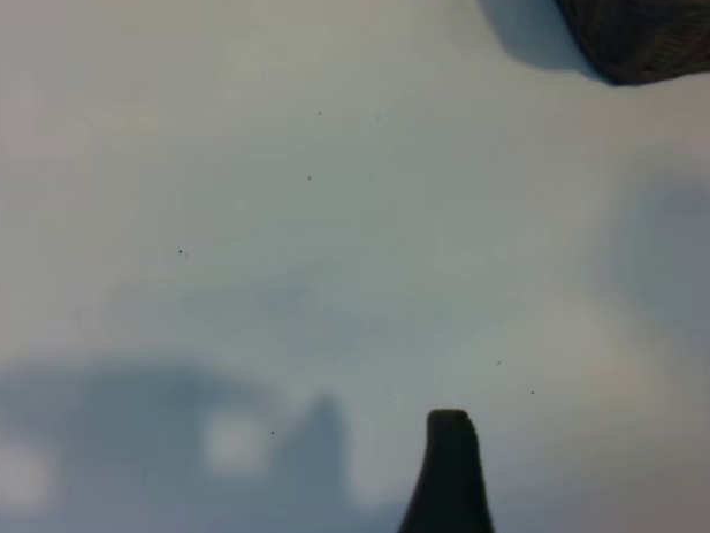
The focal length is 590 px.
The point at <379, 28> is at a depth of 38.2 cm.
The range from the camera to the point at <266, 326> is 30.1 cm.
Relative to the camera, the point at <657, 520> sits at a depth of 26.9 cm.
